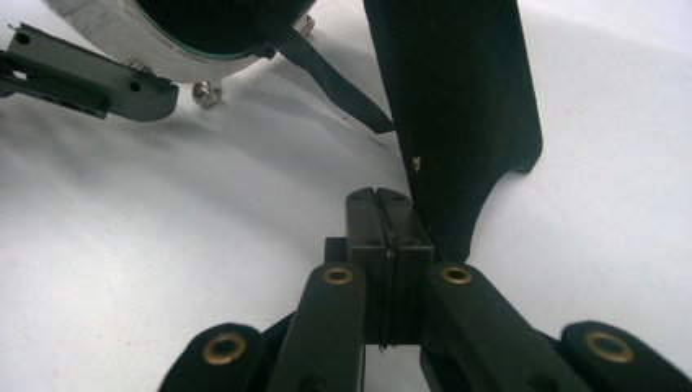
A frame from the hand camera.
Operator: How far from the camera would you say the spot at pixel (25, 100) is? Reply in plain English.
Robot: From the viewpoint of this photo, the spot at pixel (25, 100) is 15.4 cm away.
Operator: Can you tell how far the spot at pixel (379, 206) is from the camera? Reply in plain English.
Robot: Looking through the camera, the spot at pixel (379, 206) is about 9.0 cm away.
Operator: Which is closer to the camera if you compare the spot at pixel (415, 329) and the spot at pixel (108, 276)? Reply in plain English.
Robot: In the depth comparison of the spot at pixel (415, 329) and the spot at pixel (108, 276), the closer one is the spot at pixel (415, 329).
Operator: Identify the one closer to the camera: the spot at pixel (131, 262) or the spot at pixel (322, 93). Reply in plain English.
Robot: Comparing how far the spot at pixel (131, 262) and the spot at pixel (322, 93) are from the camera, the nearer is the spot at pixel (131, 262).
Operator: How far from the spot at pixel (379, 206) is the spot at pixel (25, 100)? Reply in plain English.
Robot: The spot at pixel (25, 100) and the spot at pixel (379, 206) sit about 16.8 cm from each other.
